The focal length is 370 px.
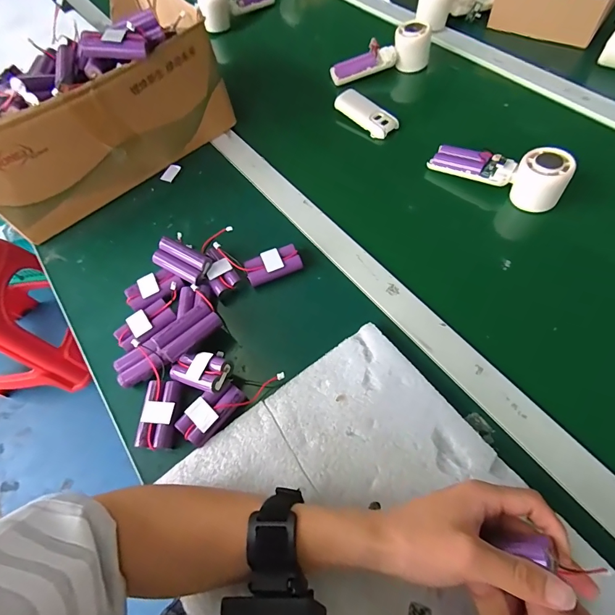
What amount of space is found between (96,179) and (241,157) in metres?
0.200

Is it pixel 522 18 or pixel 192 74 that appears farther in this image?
pixel 522 18

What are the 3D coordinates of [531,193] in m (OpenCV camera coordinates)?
(0.268, -0.137, 0.444)

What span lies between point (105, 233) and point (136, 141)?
132mm

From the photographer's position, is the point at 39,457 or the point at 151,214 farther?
the point at 39,457

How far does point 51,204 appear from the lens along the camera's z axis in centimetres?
48.9

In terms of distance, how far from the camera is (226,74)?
71.2 cm

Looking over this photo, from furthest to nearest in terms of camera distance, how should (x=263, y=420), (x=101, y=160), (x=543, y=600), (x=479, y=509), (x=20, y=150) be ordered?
(x=101, y=160)
(x=20, y=150)
(x=263, y=420)
(x=479, y=509)
(x=543, y=600)

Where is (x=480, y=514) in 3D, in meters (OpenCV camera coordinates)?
(0.114, 0.136, 0.244)

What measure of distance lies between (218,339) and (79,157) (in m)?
0.299

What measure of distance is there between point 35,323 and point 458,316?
57.26 inches

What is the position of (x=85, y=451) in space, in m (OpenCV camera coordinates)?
(-0.678, 0.438, 1.129)

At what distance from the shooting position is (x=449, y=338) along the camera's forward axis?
15.44 inches

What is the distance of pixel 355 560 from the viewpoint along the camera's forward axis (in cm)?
25.0

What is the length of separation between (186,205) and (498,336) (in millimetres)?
508

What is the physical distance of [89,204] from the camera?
0.523m

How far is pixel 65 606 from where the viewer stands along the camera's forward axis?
20.7cm

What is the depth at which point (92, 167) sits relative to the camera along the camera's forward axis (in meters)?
0.486

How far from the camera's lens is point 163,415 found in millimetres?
366

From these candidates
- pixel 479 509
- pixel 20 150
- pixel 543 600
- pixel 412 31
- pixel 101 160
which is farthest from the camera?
pixel 412 31

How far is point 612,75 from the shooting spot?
0.584 metres

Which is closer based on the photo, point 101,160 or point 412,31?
point 101,160

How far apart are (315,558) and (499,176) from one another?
0.462 m
